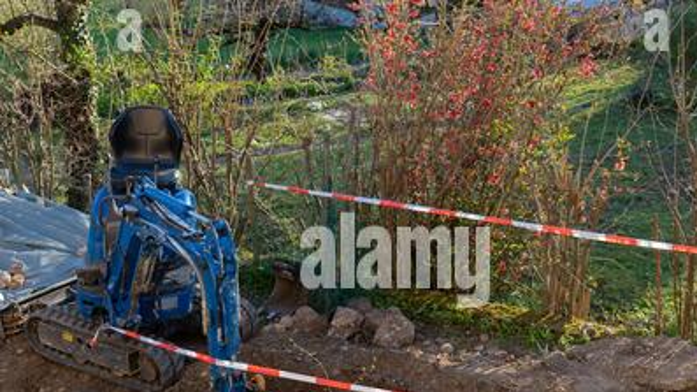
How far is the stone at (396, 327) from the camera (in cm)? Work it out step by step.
Endpoints: (373, 335), (415, 335)
True size ≈ 30.9 cm
Size in the image = 415 - 373 = 42 px
Focal length ≈ 950 px
Depth = focal length · true size / size in the image = 950 · 30.9 / 42 = 698.9 cm
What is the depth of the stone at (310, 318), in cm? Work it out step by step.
Endpoints: (293, 321), (328, 321)
True size ≈ 26.5 cm
Size in the image = 328 - 293 = 35 px
Depth = focal length · true size / size in the image = 950 · 26.5 / 35 = 719.3 cm
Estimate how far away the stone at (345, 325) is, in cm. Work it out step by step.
Endpoints: (351, 307), (340, 339)
True size ≈ 25.0 cm
Size in the image = √((351 - 340)² + (339 - 307)²) = 34 px
Depth = focal length · true size / size in the image = 950 · 25.0 / 34 = 698.5 cm
